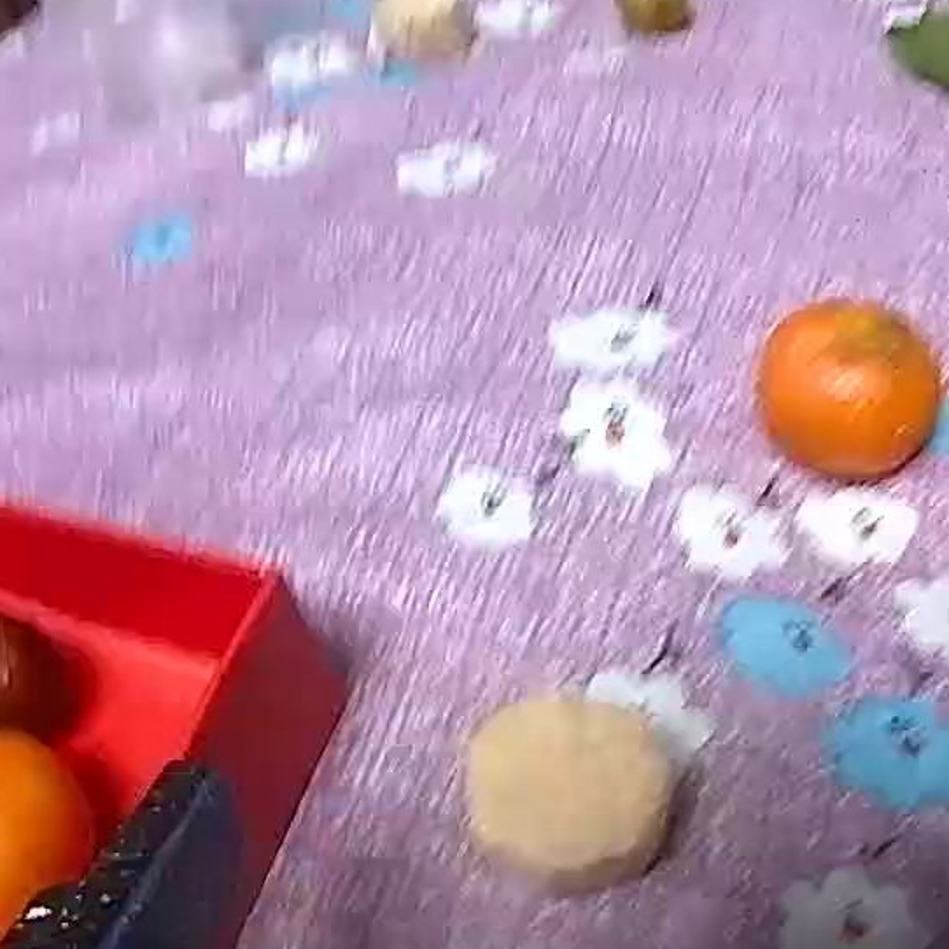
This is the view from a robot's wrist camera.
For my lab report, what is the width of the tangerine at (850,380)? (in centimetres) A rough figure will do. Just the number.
3
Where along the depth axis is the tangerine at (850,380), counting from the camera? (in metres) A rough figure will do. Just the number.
0.18
